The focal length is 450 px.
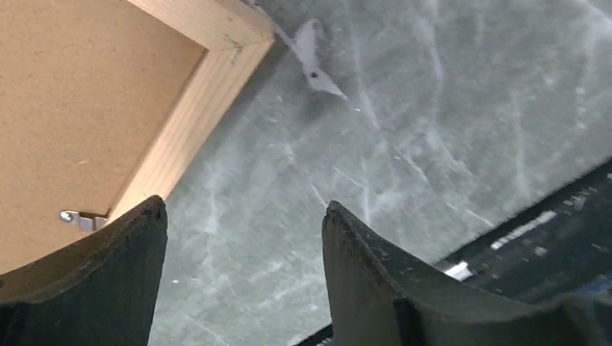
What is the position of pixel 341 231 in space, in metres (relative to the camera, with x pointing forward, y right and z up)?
(0.115, 0.009, -0.015)

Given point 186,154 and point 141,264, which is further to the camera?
point 186,154

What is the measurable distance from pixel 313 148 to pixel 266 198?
32 mm

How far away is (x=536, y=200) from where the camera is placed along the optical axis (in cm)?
21.4

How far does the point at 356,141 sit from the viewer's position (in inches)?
7.38

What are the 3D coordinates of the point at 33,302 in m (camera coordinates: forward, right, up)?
(0.062, -0.040, -0.019)

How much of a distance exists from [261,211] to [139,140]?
6.4 cm

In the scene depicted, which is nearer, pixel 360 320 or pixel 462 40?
pixel 360 320

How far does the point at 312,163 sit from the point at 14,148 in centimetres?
11.9

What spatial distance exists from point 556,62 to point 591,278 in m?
0.129

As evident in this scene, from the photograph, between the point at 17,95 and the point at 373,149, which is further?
the point at 373,149

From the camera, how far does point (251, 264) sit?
0.221 meters

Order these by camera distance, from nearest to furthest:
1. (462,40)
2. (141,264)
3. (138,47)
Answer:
(141,264), (138,47), (462,40)

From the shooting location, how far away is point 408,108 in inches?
7.12

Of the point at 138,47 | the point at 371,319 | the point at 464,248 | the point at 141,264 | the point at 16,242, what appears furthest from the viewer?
the point at 464,248

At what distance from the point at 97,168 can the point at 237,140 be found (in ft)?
0.186

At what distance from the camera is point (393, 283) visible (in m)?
0.083

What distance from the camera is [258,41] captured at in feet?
0.456

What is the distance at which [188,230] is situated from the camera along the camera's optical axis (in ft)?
0.674

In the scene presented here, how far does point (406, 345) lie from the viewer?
0.066 meters

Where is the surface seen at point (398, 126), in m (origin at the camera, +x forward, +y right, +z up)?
(0.185, 0.036, 0.019)

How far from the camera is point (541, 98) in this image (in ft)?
0.604

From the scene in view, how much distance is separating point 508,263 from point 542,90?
93 millimetres
